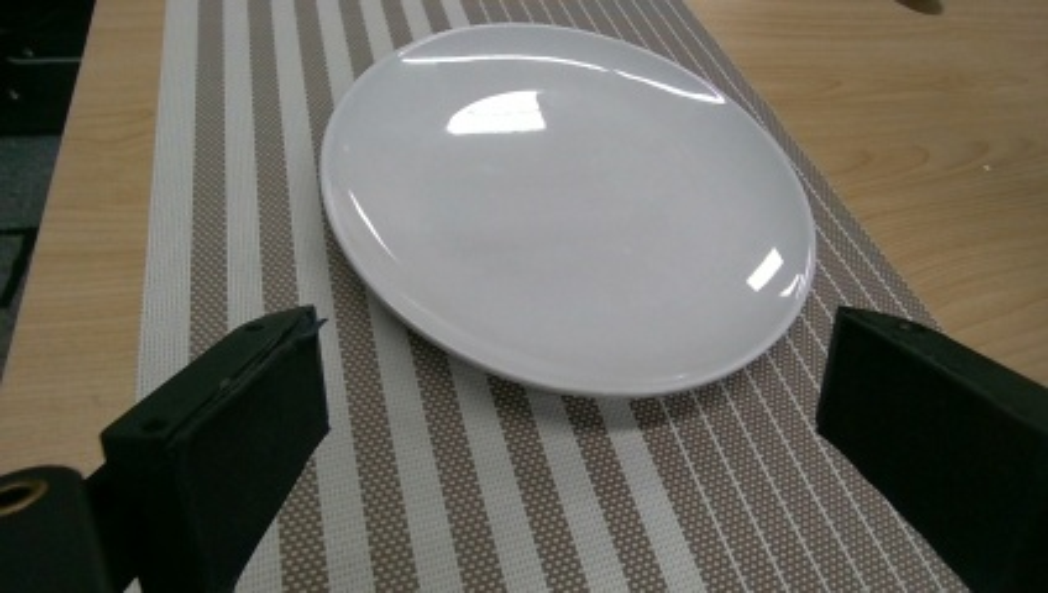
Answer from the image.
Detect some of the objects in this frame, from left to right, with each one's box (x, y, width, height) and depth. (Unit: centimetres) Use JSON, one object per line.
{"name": "striped placemat", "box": [138, 0, 823, 591], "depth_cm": 16.1}
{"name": "white oval plate", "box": [321, 25, 495, 370], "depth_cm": 22.8}

